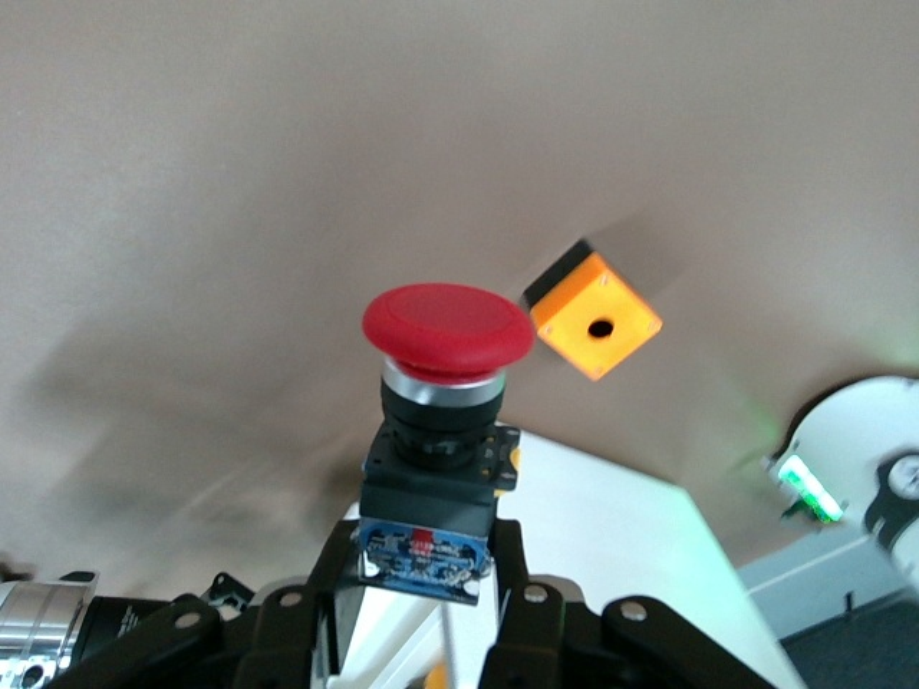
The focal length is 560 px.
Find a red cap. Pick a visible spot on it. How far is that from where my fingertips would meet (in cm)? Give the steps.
Where the fingertips would meet: at (426, 549), depth ≈ 16.4 cm
Red cap: at (448, 333), depth ≈ 12.3 cm
Ahead = object depth − fingertip depth = 12.3 − 16.4 = -4.1 cm
Right of the fingertips ≈ 0.8 cm
Down from the fingertips ≈ -6.3 cm
Distance = √(ahead² + right² + down²) = √((-4.1)² + 0.8² + (-6.3)²) = 7.6 cm
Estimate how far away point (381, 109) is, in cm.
39.6
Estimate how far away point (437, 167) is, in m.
0.42
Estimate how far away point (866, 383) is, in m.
0.58
